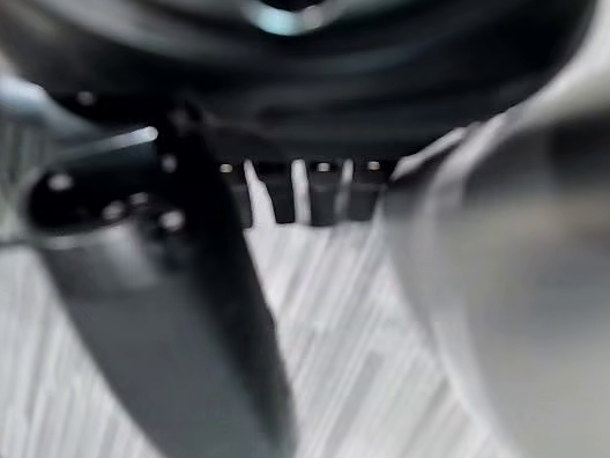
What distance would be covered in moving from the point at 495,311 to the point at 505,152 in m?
0.052

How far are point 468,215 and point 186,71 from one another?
0.104m

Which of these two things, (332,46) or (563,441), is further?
(563,441)

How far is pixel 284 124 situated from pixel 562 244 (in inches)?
3.01

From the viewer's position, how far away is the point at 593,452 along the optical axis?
8.4 centimetres

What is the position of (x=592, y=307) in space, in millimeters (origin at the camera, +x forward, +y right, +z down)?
(78, 66, 18)

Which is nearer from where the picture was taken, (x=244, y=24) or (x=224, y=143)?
(x=244, y=24)

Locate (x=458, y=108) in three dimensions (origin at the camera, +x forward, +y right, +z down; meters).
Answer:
(0.062, 0.027, -0.021)

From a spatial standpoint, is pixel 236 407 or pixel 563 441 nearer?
pixel 236 407

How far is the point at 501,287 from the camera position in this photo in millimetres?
103

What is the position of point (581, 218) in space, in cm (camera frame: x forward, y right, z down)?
(8.5, 6.9, -0.3)

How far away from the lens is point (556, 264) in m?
0.088

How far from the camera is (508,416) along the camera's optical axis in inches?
4.34

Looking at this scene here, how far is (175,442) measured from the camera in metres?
0.069

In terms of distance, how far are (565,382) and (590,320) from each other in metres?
0.018

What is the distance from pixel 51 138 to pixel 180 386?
4.4 cm

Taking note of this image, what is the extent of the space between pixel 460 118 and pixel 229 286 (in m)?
0.051

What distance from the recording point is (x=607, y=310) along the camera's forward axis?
0.075 m

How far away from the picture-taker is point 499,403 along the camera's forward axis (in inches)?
4.49

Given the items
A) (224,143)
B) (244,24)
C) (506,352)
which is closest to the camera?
(244,24)

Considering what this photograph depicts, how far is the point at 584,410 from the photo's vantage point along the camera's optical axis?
8.1cm

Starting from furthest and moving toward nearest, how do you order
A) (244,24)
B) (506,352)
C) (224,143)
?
(506,352) → (224,143) → (244,24)

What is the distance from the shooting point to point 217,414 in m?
0.065
